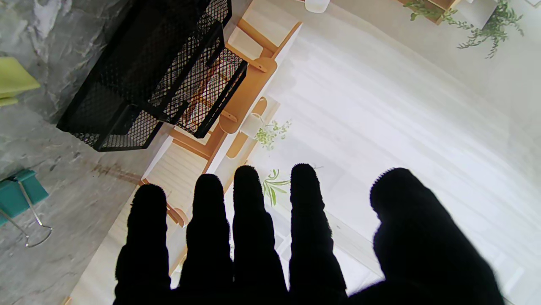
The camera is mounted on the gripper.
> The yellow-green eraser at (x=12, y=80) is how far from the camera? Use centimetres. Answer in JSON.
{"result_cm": 12.5}
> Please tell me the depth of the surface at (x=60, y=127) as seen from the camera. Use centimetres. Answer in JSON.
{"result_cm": 19.6}
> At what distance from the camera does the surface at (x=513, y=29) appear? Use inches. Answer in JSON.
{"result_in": 17.1}
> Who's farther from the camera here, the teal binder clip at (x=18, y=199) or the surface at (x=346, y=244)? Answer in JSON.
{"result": "surface at (x=346, y=244)"}
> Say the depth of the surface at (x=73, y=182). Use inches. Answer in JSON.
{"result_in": 10.7}
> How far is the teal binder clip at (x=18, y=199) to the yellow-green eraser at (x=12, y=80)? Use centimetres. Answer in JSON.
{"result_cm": 11.2}
